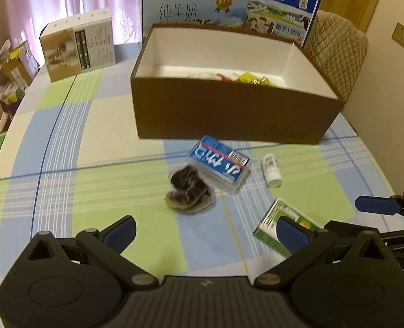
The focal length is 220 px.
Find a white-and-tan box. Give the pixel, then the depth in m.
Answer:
(79, 48), 0.394 m

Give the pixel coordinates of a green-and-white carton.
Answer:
(270, 229)

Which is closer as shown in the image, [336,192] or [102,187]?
[102,187]

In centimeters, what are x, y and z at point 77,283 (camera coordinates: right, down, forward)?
(-3.9, 3.7, 5.1)

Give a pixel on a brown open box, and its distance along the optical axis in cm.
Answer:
(229, 117), 32.0 cm

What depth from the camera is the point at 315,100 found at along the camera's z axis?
292mm

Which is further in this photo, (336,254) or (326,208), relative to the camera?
(326,208)

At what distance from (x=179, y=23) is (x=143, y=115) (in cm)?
25.3

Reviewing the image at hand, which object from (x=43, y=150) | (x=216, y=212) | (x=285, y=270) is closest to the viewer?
(x=285, y=270)

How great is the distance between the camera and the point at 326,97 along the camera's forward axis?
0.939 ft

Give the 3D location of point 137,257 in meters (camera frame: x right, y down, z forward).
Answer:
(-0.079, 0.114, 0.238)

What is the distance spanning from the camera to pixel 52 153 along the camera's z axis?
1.020ft

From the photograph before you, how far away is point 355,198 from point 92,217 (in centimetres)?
43.5

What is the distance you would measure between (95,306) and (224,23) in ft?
1.983

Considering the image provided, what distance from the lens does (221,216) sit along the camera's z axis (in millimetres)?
284

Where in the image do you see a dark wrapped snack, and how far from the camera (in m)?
[188, 190], 0.263 m

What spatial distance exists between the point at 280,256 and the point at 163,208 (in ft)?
0.559

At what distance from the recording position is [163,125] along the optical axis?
1.070ft

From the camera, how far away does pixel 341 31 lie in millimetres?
589

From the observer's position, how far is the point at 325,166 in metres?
0.357

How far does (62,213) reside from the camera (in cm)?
25.4

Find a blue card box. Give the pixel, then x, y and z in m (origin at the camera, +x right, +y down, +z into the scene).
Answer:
[219,162], at (0.024, -0.003, 0.299)

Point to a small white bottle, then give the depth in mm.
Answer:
(271,171), 308 mm
